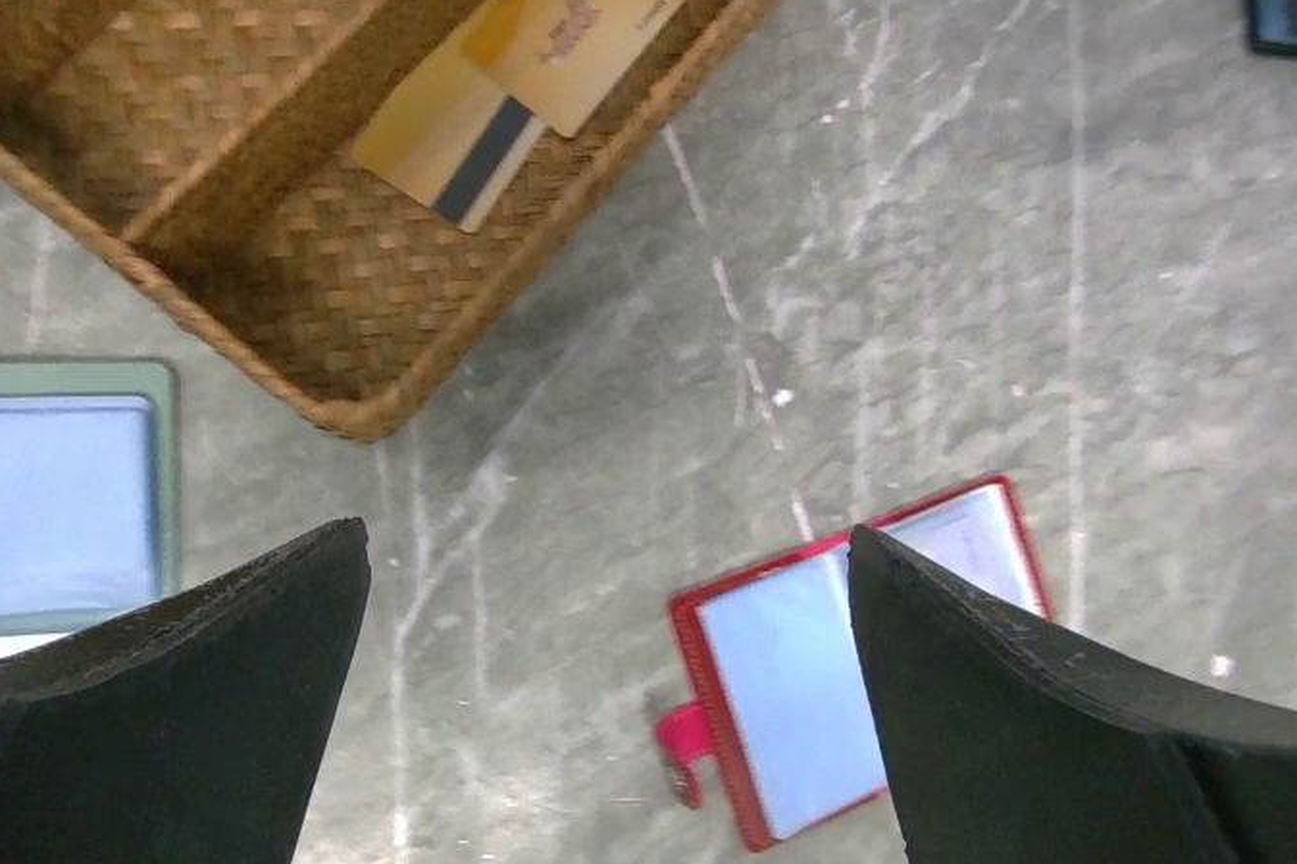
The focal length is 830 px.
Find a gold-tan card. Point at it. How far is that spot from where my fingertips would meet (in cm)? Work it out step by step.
Where the fingertips would meet: pixel (604, 541), depth ≈ 14.9 cm
Gold-tan card: pixel (445, 141), depth ≈ 31.3 cm
Forward = object depth − fingertip depth = 31.3 − 14.9 = 16.4 cm
Right of the fingertips ≈ -6.7 cm
Down from the fingertips ≈ -13.2 cm
Straight-line distance = √(forward² + right² + down²) = √(16.4² + (-6.7)² + (-13.2)²) = 22.1 cm
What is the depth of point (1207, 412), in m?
0.385
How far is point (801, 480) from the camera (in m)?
0.340
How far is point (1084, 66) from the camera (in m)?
0.383
